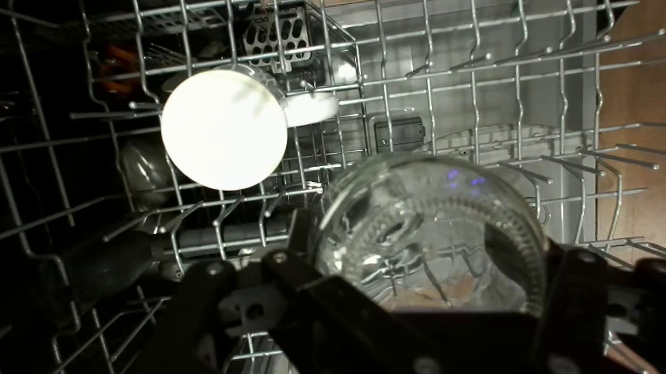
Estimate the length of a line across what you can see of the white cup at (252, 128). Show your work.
Real size ≈ 7.4 cm
Edge pixels: (200, 72), (281, 159)
Size in the image = √((281 − 200)² + (159 − 72)²) = 119 px
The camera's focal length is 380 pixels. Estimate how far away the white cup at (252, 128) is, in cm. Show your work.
Distance = focal length × real size / size in the image = 380 × 7.4 / 119 = 23.6 cm
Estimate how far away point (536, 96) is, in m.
0.726
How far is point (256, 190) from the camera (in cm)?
38.0
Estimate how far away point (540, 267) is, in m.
0.129
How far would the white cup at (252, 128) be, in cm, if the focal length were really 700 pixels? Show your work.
Distance = focal length × real size / size in the image = 700 × 7.4 / 119 = 43.5 cm
